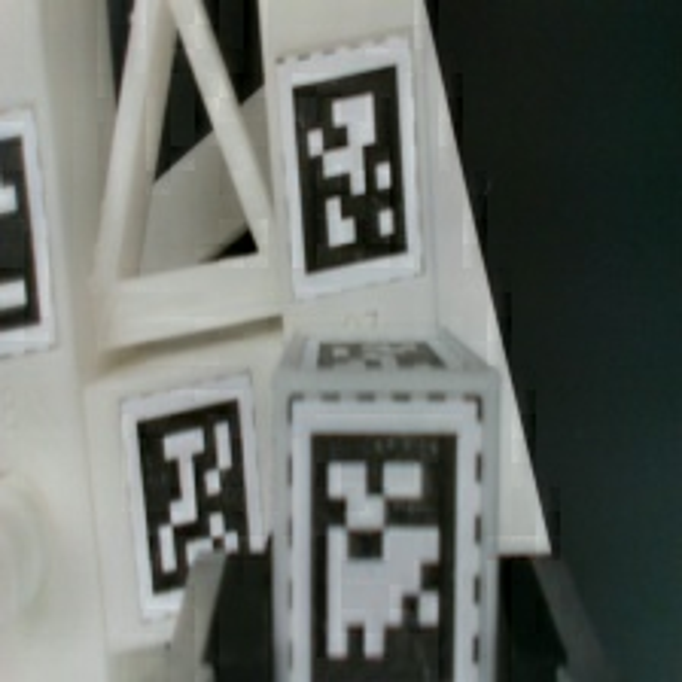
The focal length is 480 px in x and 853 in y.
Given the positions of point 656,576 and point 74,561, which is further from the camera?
point 656,576

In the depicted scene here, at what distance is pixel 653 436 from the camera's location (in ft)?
0.599

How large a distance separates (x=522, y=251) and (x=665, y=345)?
2.19 inches

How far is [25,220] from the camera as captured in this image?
0.101 metres

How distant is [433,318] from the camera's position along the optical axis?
0.330 ft

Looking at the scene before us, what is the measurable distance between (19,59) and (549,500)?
0.606 feet

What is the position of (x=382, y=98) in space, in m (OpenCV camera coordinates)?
(0.008, -0.028, 0.100)

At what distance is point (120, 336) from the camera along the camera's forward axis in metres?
0.109

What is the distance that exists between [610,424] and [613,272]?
0.033 meters

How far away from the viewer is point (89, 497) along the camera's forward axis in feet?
0.331

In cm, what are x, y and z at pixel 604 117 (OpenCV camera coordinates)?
(9.4, -4.5, 17.5)

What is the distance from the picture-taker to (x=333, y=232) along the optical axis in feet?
0.331

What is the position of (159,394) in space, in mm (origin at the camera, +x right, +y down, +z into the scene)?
(-39, 7, 101)

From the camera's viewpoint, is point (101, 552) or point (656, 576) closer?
point (101, 552)

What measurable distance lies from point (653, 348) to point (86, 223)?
7.38 inches

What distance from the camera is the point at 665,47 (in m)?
0.171

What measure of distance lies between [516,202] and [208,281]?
0.400 feet

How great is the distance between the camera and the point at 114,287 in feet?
0.358

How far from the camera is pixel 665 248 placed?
0.176 metres

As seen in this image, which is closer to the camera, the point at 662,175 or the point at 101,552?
the point at 101,552

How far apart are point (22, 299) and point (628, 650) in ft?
0.702
